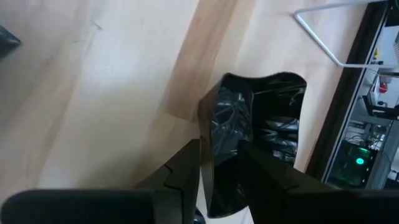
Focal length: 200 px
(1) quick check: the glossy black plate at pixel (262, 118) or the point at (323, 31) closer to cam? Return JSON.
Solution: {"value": "glossy black plate at pixel (262, 118)"}
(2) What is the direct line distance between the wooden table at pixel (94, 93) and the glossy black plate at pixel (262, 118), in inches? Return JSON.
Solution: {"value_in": 4.1}
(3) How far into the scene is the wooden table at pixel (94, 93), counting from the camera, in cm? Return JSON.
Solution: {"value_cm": 10.0}
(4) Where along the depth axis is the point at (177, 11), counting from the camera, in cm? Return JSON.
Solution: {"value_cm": 11.4}
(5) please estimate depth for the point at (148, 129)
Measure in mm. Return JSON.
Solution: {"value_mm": 121}
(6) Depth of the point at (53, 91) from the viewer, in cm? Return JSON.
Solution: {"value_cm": 9.0}
